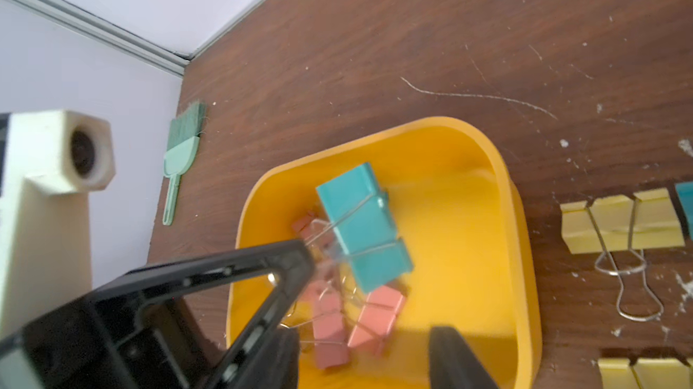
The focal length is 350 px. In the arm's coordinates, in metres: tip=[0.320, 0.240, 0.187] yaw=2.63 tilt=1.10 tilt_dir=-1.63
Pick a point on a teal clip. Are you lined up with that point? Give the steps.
Teal clip: at (354, 200)
Where the gripper would land if lowered vertically: (535, 346)
Error right in the image: about -0.030 m
Error up in the image: about 0.056 m
Image right, in the arm's axes = (cos(yaw), sin(yaw)) = (cos(2.63), sin(2.63)) = (-0.872, 0.490)
Image up, in the arm's axes = (-sin(yaw), cos(yaw)) = (-0.490, -0.872)
Move = error right * image right + error up * image up = -0.030 * (-0.872, 0.490) + 0.056 * (-0.490, -0.872) = (-0.001, -0.064) m
Target = tip + move = (0.320, 0.240) + (-0.001, -0.064) = (0.319, 0.176) m
Distance to move = sqrt((-0.001)^2 + (-0.064)^2) = 0.064 m
Lined up (within 0.02 m)? 0.064 >= 0.02, so no
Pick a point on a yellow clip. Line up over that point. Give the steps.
Yellow clip: at (656, 220)
Where the gripper would land if lowered vertically: (535, 346)
Error right in the image: about 0.073 m
Error up in the image: about 0.055 m
Image right, in the arm's axes = (cos(yaw), sin(yaw)) = (cos(2.63), sin(2.63)) = (-0.872, 0.490)
Image up, in the arm's axes = (-sin(yaw), cos(yaw)) = (-0.490, -0.872)
Move = error right * image right + error up * image up = 0.073 * (-0.872, 0.490) + 0.055 * (-0.490, -0.872) = (-0.091, -0.012) m
Target = tip + move = (0.320, 0.240) + (-0.091, -0.012) = (0.229, 0.228) m
Distance to move = sqrt((-0.091)^2 + (-0.012)^2) = 0.092 m
Lined up already (within 0.02 m)? 0.092 >= 0.02, so no
